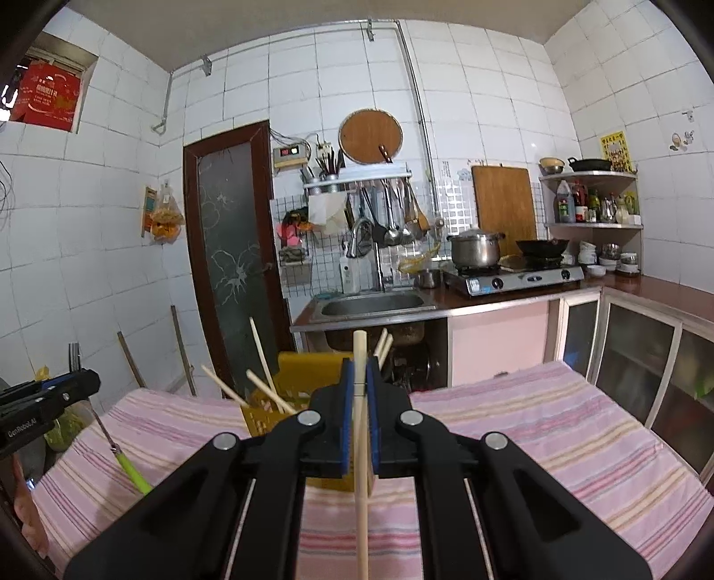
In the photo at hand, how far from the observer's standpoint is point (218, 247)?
157.1 centimetres

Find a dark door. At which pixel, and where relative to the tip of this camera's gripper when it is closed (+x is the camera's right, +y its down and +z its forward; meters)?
(232, 249), offset (-0.780, -0.308, 1.445)

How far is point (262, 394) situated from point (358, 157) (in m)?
1.430

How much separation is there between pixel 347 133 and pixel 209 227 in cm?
103.0

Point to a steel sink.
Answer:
(372, 306)

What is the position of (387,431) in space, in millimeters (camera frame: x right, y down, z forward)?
(9, 43, 77)

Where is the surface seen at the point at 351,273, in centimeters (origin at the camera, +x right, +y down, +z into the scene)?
(-3.5, -10.9, 149.7)

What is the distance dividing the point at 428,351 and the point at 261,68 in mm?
2073

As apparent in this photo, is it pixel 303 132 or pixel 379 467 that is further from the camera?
pixel 303 132

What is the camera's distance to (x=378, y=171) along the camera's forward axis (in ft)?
4.636

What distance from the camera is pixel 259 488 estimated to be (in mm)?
50

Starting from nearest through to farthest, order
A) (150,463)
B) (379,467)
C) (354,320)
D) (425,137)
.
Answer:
(379,467) < (150,463) < (354,320) < (425,137)

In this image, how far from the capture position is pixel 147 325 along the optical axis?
1.330 metres

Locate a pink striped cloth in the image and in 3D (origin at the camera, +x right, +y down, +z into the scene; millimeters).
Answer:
(535, 428), at (269, 205, 314)

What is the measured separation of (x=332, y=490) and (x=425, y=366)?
3.865 ft

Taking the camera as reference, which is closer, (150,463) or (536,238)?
(150,463)

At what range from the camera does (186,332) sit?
5.467ft

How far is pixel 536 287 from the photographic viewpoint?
1083mm

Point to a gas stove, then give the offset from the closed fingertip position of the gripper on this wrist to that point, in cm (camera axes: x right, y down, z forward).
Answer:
(512,277), offset (67.7, -10.6, 93.7)

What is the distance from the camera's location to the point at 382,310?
3.738ft

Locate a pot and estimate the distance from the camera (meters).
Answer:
(475, 248), 1.143 meters

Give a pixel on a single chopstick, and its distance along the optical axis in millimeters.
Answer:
(360, 446), 102 millimeters

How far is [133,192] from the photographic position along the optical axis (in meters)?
1.209
